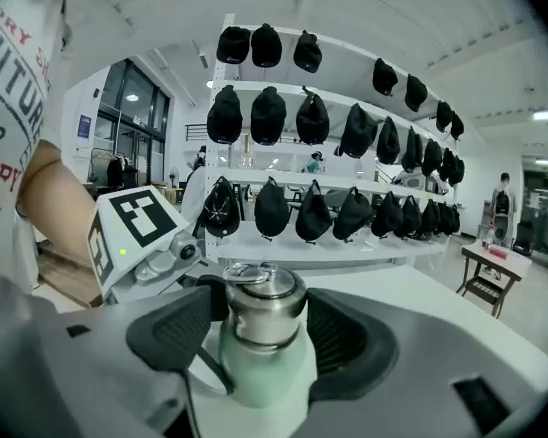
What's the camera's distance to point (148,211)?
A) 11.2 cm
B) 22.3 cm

A

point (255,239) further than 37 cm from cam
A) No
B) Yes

B

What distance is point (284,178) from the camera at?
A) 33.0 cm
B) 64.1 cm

B

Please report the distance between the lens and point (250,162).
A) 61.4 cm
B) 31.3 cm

A

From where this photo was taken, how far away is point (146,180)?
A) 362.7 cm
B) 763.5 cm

A

